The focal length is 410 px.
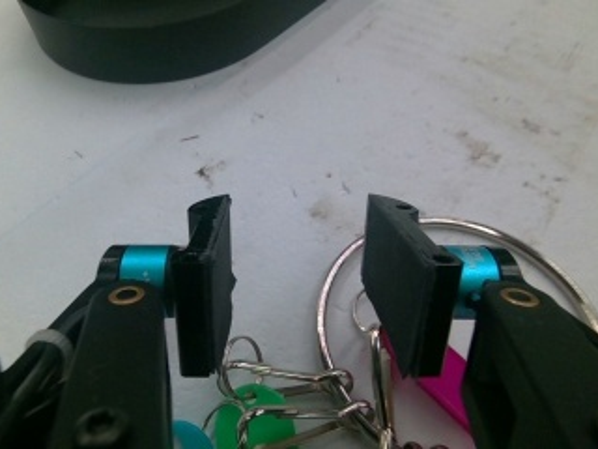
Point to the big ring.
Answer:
(322, 290)

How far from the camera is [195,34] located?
0.601 ft

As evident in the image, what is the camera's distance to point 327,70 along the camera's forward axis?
20.7cm

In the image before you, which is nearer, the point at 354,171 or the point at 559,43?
the point at 354,171

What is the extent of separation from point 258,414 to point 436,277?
6.3 centimetres

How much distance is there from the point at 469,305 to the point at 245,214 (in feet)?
0.308

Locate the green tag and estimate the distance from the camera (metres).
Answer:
[260, 420], 0.107 metres

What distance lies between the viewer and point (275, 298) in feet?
0.449

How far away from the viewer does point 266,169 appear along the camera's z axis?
168mm

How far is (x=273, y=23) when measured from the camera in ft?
0.696

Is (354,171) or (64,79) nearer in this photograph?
(354,171)

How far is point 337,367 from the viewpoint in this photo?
12.5 centimetres

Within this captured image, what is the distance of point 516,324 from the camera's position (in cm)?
6.5

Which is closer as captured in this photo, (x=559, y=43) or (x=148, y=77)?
(x=148, y=77)

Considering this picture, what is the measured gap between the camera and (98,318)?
0.062 m

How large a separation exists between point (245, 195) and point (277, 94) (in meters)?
0.063

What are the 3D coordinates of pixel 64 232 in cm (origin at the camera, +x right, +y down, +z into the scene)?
(-9.0, 0.3, 14.6)

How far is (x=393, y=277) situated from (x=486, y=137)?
123mm

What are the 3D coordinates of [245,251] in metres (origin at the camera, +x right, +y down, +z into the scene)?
(-0.020, 0.010, 0.146)
